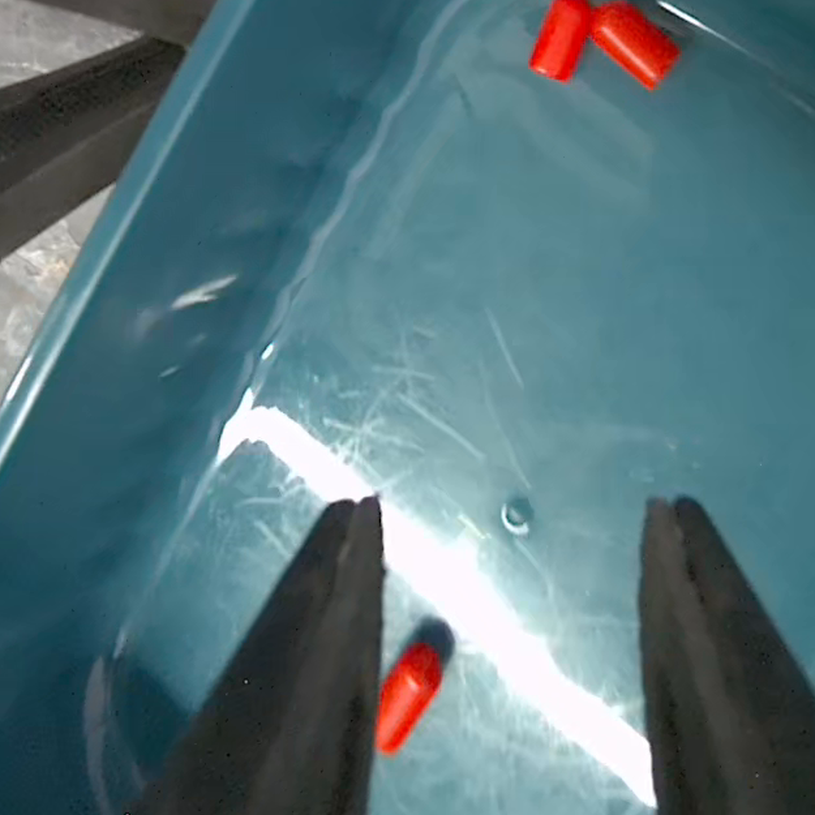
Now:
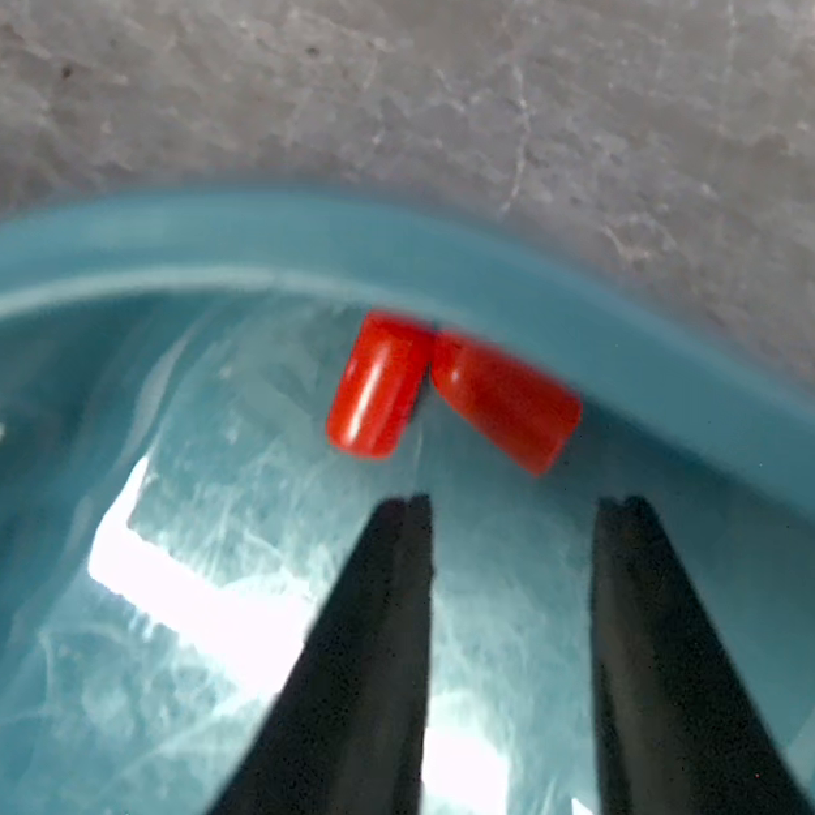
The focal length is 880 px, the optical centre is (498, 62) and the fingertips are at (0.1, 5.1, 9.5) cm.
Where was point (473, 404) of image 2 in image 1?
[615, 47]
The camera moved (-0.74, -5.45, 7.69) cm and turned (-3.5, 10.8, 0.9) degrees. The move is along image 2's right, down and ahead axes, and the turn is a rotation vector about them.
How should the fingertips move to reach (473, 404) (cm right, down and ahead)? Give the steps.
In image 1: (615, 47)
Lens distortion: small
Without the rotation = (615, 47) rotated by (3.5, -10.8, -0.9) degrees = (448, -7)
Shift in y = -7 − 404 = -411 px
Pixels from centre = -7 − 62 = -69 px
Depth = (focal length × move down − pixels from centre × move ahead) / shift = (880 × (-5.45) − (-69) × 7.69) / (-411) = (-4796 − (-530.61)) / (-411) = -4265.39 / (-411) = 10.4 cm
Right of the camera ≈ -0.3 cm
Down from the camera ≈ 3.8 cm
From the fingertips = (right, down, depth) − fingertips = (-0.3, 3.8, 10.4) − (0.1, 5.1, 9.5) = (-0.4, -1.3, 0.9) cm
If I closed now, would that point be between the fingertips? maybe
